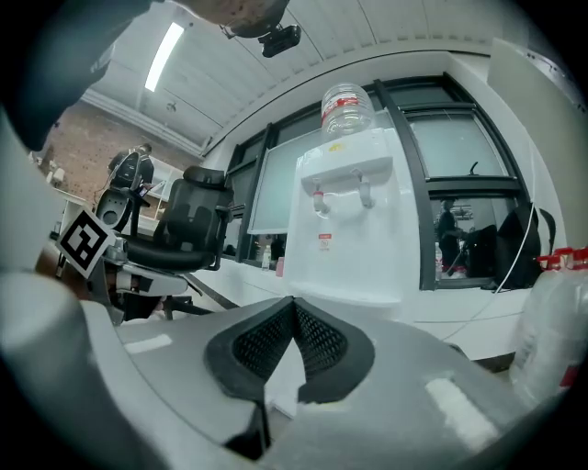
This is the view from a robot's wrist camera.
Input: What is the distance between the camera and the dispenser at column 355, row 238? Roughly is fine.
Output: Approx. 0.3 m.
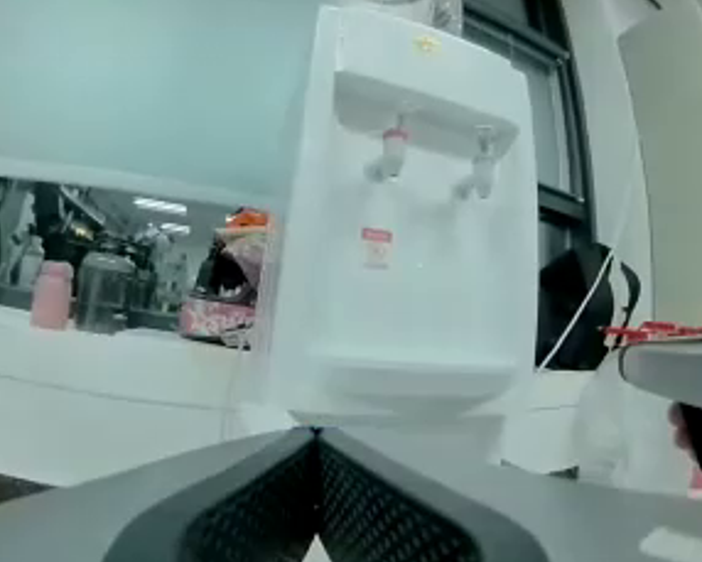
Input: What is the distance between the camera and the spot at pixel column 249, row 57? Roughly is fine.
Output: Approx. 1.0 m.
